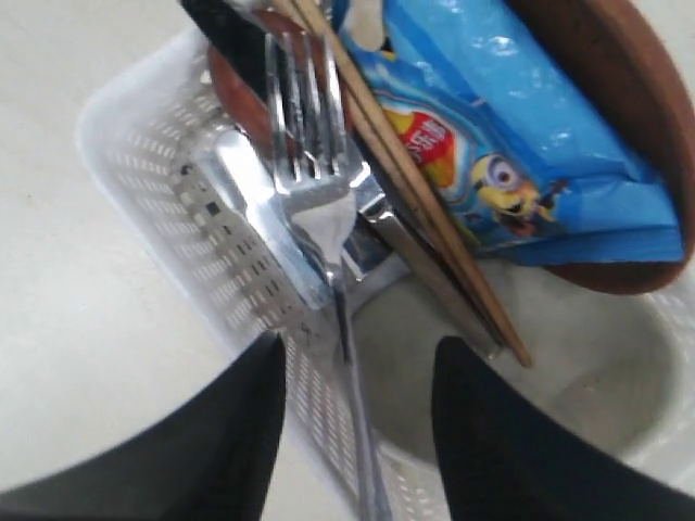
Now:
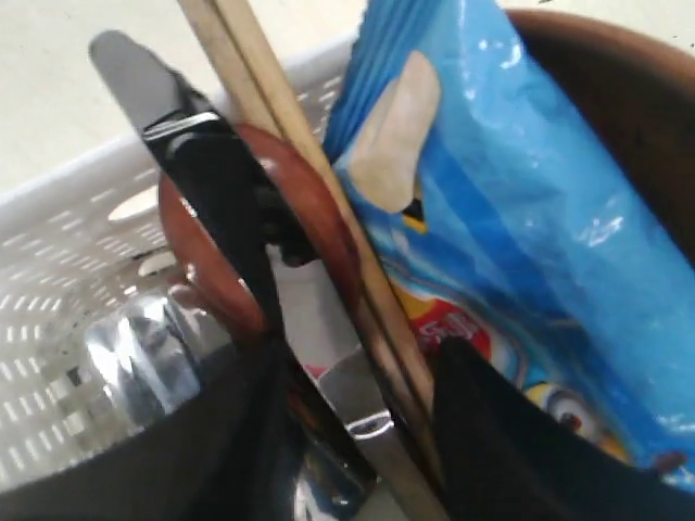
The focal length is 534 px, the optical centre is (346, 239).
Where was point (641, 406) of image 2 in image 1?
[524, 145]
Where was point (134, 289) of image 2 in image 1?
[221, 127]
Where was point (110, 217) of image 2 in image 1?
[201, 80]
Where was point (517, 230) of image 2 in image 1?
[442, 46]
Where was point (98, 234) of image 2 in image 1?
[196, 92]
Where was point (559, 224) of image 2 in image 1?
[464, 37]
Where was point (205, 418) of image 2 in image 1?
on the gripper
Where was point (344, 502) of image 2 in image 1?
[372, 258]
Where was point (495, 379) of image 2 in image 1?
on the gripper
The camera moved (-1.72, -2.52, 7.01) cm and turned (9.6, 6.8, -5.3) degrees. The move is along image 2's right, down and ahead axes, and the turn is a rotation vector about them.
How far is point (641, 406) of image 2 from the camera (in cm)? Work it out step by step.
Same point in image 1: (524, 145)
Lens distortion: small
Without the rotation = (524, 145) rotated by (-9.6, -6.8, 5.3) degrees = (458, 250)
Disparity in x = 458 - 641 = -183 px
Pixels from centre = 458 - 346 = 112 px
Depth = (focal length · move right - pixels from centre · move ahead) / disparity = (534 · (-1.72) - 112 · 7.01) / (-183) = (-918.48 - 785.12) / (-183) = -1703.6 / (-183) = 9.3 cm
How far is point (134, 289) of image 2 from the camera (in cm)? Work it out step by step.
Same point in image 1: (221, 127)
Lens distortion: small
Without the rotation = (221, 127) rotated by (-9.6, -6.8, 5.3) degrees = (163, 202)
Disparity in y = 202 - 289 = -87 px
Pixels from centre = 202 - 239 = -37 px
Depth = (focal length · move down - pixels from centre · move ahead) / disparity = (534 · (-2.52) - (-37) · 7.01) / (-87) = (-1345.68 - (-259.37)) / (-87) = -1086.31 / (-87) = 12.5 cm
